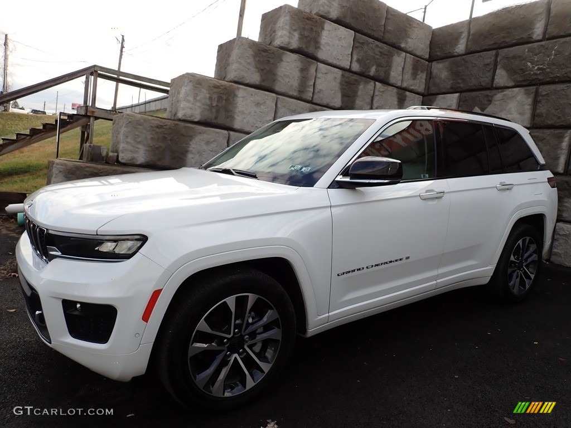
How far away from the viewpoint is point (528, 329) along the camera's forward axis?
12.0ft

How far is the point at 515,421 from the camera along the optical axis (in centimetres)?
238

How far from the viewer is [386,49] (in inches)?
281

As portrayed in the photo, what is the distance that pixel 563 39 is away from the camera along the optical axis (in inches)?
232

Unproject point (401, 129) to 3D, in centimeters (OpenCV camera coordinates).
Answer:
(86, -62, 312)

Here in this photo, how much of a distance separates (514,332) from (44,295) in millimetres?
3499

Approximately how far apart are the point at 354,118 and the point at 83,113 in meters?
5.57

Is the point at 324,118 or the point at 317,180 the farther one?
the point at 324,118

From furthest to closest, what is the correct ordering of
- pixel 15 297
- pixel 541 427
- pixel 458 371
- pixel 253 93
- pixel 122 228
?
pixel 253 93 > pixel 15 297 > pixel 458 371 > pixel 541 427 > pixel 122 228

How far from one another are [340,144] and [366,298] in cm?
105

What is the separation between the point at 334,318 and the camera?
2.66 meters

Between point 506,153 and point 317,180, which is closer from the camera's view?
point 317,180

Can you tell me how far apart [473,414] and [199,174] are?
2287 mm

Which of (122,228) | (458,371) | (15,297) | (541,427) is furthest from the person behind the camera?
(15,297)

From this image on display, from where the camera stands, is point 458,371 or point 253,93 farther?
point 253,93

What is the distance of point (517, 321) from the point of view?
3.80 metres

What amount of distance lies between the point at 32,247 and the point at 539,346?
12.0 feet

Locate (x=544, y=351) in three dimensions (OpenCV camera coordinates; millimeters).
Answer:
(2006, 1065, 3279)

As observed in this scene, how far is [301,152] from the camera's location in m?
2.96

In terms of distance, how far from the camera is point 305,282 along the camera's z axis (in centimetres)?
243

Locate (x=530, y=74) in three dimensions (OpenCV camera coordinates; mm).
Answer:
(3613, -2059, 6242)

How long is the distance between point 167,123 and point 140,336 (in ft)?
13.7

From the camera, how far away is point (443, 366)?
2938 mm
